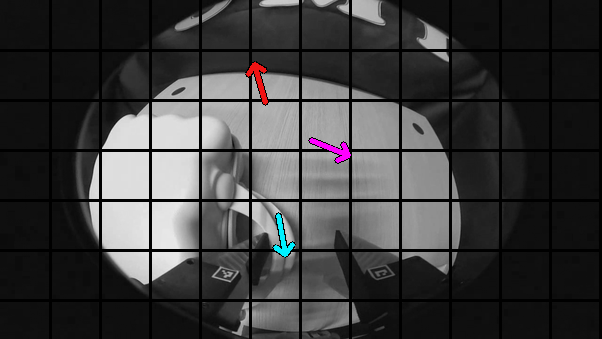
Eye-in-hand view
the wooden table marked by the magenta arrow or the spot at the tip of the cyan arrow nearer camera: the spot at the tip of the cyan arrow
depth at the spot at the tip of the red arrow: 323 mm
